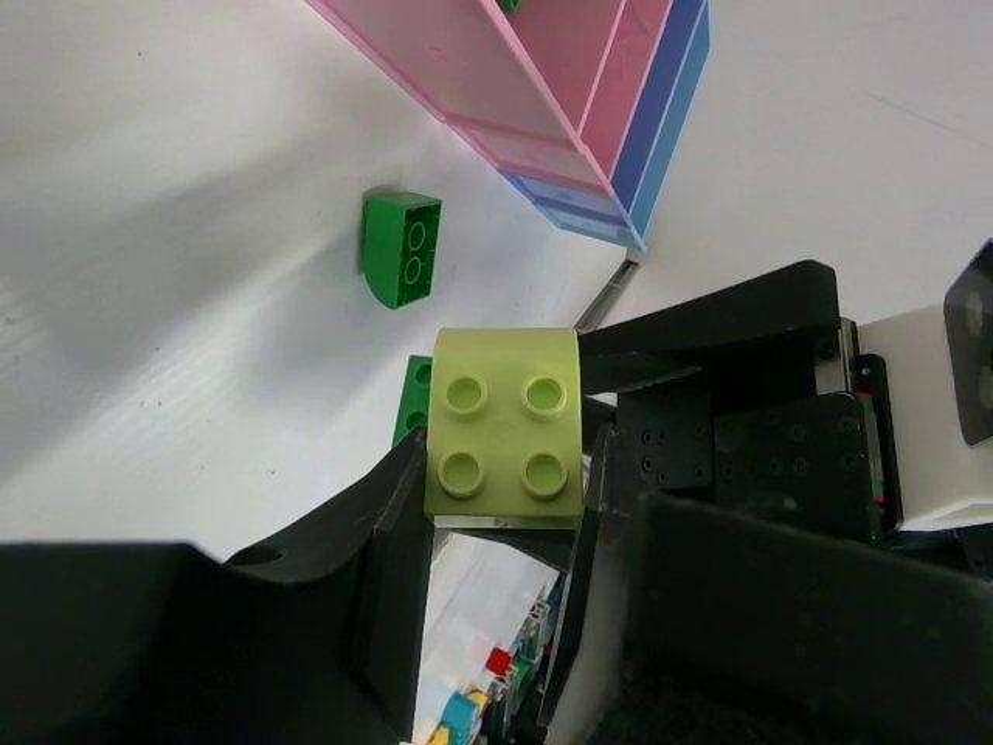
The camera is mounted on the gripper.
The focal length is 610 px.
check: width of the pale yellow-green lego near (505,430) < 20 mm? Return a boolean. False
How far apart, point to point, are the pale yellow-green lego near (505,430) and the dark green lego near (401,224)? 162 mm
